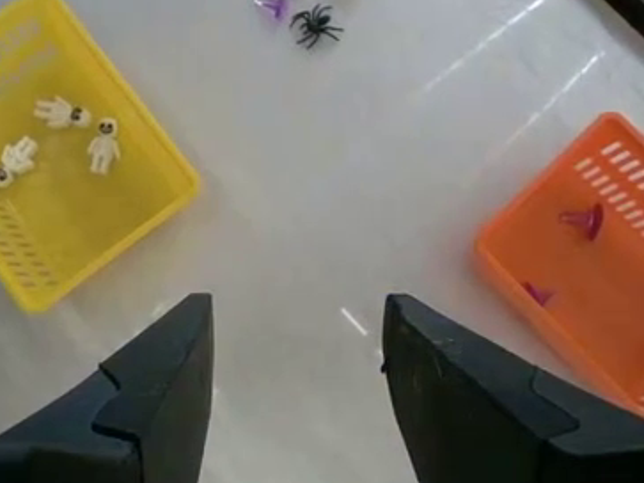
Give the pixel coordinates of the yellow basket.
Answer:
(93, 251)

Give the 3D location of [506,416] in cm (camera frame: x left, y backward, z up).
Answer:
(-2.1, -7.0, -2.0)

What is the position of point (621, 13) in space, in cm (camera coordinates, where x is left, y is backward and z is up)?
(-19.9, -40.4, 15.3)

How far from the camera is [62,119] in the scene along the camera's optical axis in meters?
0.338

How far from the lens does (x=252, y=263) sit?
351 millimetres

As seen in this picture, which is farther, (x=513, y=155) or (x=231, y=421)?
(x=513, y=155)

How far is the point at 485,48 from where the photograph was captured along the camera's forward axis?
390 millimetres

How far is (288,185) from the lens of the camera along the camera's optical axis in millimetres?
361

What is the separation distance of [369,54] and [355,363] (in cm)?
19.7

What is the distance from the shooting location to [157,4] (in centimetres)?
36.9

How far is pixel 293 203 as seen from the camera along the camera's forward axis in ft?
1.181

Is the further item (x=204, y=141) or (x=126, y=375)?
(x=204, y=141)

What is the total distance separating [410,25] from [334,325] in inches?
7.98

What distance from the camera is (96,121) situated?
1.132 ft

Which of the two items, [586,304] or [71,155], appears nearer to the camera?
[71,155]

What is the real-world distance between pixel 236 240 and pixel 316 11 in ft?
0.530

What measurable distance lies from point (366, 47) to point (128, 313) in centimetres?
22.8

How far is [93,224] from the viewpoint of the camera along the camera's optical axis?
0.338 metres
